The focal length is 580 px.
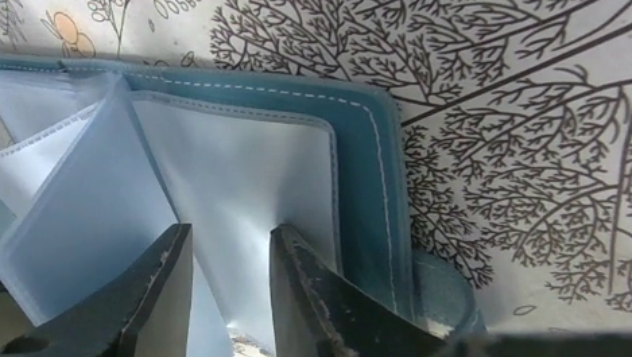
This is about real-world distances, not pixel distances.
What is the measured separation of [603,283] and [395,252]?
0.125 feet

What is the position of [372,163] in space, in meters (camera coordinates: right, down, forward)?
(0.011, -0.003, 0.117)

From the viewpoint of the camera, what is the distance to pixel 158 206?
16.4cm

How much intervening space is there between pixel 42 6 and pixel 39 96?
1.06 inches

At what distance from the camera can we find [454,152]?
4.36 inches

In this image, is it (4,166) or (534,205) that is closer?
(534,205)

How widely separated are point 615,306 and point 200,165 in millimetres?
93

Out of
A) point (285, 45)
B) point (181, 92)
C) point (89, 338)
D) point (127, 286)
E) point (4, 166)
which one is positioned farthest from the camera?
point (4, 166)

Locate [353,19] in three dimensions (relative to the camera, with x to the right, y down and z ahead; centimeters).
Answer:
(0.6, -2.8, 10.4)

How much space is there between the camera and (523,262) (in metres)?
0.118

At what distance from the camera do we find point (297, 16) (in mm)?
110

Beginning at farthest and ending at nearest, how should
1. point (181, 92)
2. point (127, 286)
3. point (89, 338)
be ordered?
point (181, 92)
point (127, 286)
point (89, 338)

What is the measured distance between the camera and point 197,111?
0.135m

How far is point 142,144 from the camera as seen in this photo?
154 millimetres

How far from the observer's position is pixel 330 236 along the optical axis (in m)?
0.136

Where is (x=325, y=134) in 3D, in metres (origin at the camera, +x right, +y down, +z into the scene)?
(0.001, -0.009, 0.118)

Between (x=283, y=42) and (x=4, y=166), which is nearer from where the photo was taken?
(x=283, y=42)

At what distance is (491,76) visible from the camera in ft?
0.320

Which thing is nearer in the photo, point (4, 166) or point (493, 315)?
point (493, 315)

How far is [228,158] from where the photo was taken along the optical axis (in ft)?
0.459

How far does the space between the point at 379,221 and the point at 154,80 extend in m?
0.064

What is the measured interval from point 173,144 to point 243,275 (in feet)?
0.154

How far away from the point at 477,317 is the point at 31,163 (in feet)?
0.402
